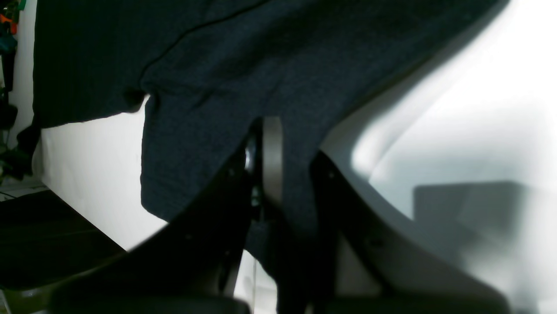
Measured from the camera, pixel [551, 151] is 7.2 cm away.
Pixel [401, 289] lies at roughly 4.5 cm from the camera.
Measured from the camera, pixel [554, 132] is 7.1 cm away.
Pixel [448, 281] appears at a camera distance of 4.7 cm.
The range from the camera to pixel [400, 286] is 4.6 cm.
